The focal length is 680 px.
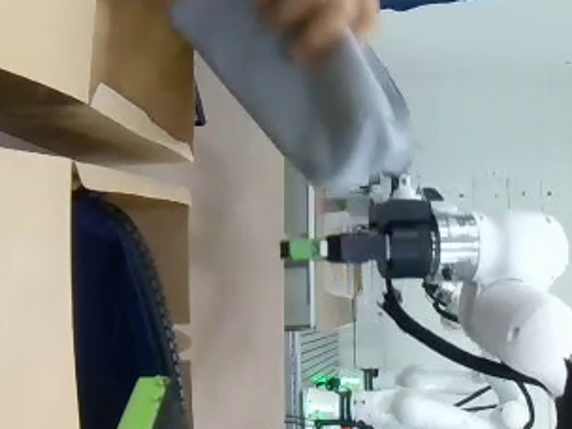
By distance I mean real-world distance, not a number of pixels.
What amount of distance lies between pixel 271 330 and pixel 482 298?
44.3 centimetres

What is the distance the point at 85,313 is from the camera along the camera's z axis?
1.401 feet

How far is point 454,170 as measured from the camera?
12.246ft

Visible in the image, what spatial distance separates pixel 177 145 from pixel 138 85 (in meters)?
0.08

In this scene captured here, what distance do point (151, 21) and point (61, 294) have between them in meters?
0.29

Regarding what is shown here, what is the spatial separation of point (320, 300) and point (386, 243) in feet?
4.43

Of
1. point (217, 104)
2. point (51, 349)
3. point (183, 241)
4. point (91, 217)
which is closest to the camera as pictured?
point (51, 349)

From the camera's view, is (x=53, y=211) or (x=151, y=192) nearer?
(x=53, y=211)

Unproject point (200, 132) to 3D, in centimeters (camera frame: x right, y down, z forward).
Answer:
(-10.3, -9.7, 81.0)

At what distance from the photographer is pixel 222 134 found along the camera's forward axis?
2.932 feet

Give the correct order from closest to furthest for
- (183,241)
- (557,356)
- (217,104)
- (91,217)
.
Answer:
(91,217) < (183,241) < (557,356) < (217,104)

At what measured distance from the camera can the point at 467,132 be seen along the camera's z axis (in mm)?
3758

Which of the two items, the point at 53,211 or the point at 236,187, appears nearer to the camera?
the point at 53,211

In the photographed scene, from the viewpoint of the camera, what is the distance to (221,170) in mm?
879

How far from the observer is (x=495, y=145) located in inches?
146.15

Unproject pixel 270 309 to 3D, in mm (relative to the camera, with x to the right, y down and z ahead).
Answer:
(-27, 154, 1104)

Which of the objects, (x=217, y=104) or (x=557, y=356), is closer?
(x=557, y=356)

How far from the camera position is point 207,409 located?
79.9cm

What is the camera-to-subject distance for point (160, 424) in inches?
4.73

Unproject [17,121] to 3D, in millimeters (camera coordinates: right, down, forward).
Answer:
(-167, -56, 400)

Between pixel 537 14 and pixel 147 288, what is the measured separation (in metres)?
3.33

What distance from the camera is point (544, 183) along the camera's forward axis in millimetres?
3619

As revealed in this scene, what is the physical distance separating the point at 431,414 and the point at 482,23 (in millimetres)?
2163
